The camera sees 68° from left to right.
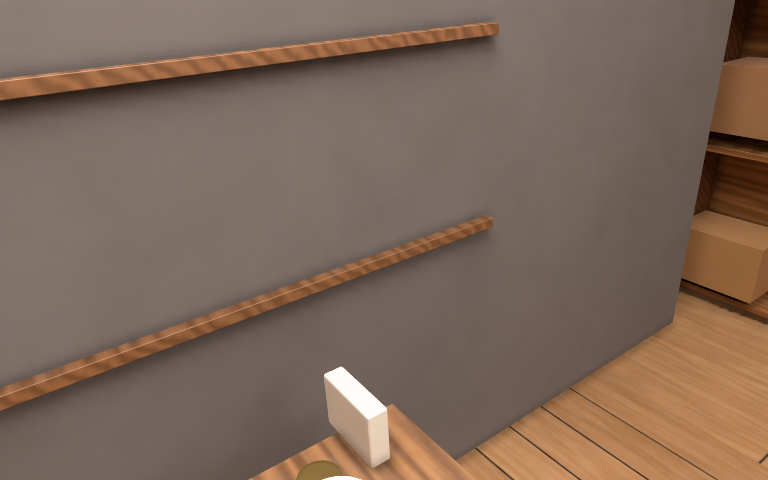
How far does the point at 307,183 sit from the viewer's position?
131.8 cm

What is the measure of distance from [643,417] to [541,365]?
45.0 cm

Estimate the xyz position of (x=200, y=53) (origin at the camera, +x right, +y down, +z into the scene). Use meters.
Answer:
(-0.354, -0.360, 1.088)

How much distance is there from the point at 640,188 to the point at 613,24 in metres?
0.688

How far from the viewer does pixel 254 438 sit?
1.468 metres

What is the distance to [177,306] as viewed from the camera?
122.6cm

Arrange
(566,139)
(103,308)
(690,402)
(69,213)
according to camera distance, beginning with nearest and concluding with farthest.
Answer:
(69,213) → (103,308) → (566,139) → (690,402)

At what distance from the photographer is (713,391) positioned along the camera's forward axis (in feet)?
7.572

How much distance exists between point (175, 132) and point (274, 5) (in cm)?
32.5

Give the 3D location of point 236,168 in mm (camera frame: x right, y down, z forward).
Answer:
(-315, -153, 1205)

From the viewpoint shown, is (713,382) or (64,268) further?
(713,382)

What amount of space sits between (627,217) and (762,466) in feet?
3.203

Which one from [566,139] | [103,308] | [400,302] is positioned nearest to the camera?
[103,308]

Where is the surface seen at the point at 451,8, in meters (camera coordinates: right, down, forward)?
(0.167, -0.574, 1.398)

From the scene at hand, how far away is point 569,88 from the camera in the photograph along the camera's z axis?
1.756 meters

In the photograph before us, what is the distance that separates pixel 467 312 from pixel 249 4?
1124mm

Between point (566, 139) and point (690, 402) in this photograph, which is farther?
point (690, 402)

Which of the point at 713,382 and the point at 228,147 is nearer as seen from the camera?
the point at 228,147

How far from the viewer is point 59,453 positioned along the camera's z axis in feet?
3.863

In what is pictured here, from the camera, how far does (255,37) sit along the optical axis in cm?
114.0

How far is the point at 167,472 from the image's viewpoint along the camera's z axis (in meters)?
1.346

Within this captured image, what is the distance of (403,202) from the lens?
59.38 inches

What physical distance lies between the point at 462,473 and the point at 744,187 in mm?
2476
